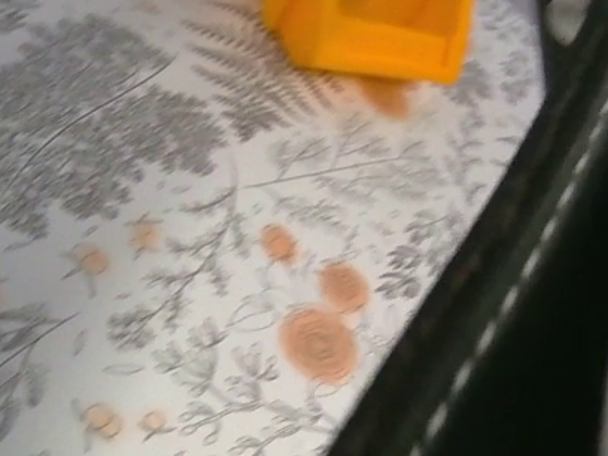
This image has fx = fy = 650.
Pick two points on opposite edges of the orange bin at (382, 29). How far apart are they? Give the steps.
Actual size ≈ 13.1 cm
Edges: (267, 26), (470, 26)
Size in pixels = 470 - 267 = 203 px
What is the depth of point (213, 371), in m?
0.26
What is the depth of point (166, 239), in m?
0.28
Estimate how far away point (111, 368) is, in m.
0.24
